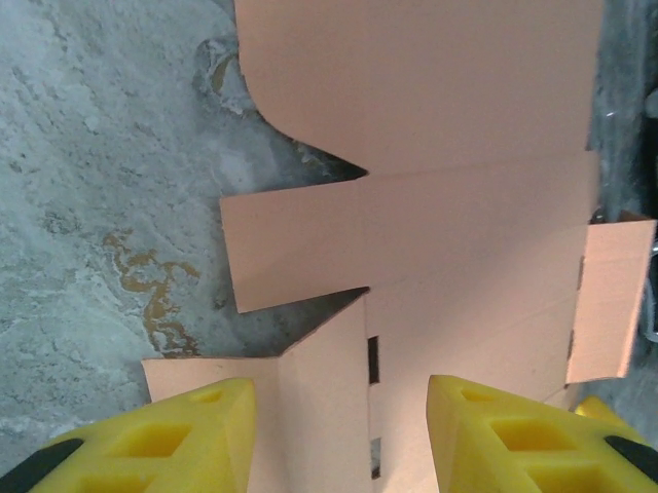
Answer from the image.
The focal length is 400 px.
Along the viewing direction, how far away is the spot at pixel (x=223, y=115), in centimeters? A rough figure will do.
12

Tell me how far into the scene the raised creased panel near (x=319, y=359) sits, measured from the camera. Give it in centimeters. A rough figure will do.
13

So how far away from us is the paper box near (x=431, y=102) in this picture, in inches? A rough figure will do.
6

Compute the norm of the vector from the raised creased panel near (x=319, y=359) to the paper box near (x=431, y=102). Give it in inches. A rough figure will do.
4

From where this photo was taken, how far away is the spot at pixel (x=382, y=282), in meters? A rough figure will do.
0.14

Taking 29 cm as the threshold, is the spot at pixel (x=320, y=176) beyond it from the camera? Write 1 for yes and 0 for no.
0

